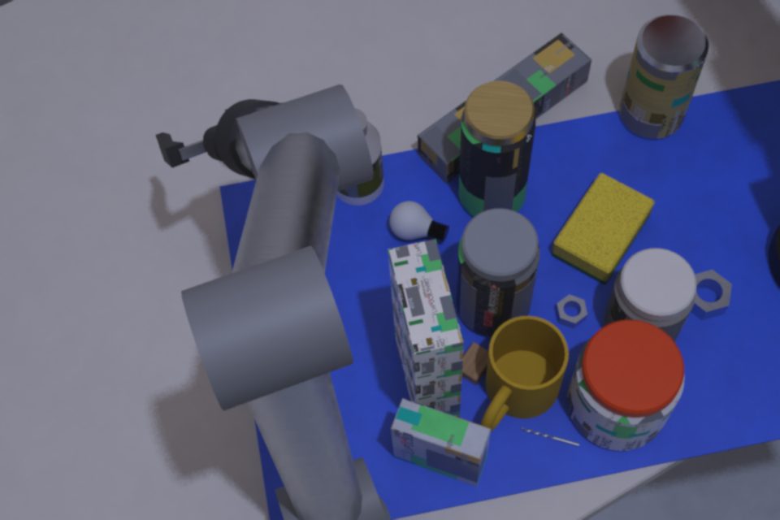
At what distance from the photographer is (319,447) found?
0.697 metres

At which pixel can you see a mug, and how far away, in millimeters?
(524,364), 1025 millimeters

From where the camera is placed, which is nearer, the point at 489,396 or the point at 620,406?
the point at 620,406

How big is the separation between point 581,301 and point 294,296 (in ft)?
1.711

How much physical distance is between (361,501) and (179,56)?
572 millimetres

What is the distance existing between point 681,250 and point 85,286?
57.7 centimetres

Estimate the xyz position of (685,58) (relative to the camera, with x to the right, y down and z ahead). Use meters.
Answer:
(0.271, -0.185, 1.026)

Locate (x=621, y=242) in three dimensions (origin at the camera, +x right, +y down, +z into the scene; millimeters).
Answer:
(218, -16, 1049)

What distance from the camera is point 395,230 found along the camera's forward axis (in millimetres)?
1070

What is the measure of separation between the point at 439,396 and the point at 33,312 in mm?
414

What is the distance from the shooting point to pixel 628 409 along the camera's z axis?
0.902 meters

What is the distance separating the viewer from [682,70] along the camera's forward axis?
1024mm

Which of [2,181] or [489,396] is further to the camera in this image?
[2,181]

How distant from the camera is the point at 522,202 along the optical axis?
1.091 m

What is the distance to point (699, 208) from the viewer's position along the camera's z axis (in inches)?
43.07

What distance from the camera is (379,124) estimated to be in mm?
1155

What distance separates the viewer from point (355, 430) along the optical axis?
1.008 meters

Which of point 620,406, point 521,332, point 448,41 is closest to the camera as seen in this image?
point 620,406
